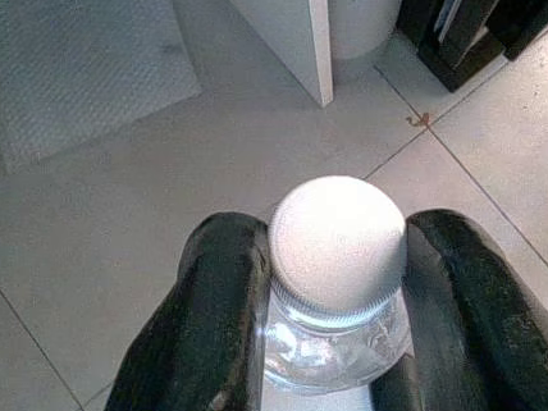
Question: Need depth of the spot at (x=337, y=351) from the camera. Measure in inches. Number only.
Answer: 4.4

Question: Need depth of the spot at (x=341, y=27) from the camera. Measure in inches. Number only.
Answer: 20.6

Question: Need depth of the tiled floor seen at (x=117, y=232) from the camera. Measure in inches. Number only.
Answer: 27.9

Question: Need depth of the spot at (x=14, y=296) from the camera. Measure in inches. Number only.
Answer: 28.5

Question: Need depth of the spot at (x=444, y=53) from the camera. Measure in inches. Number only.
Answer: 23.4

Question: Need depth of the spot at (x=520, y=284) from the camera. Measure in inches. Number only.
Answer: 2.7

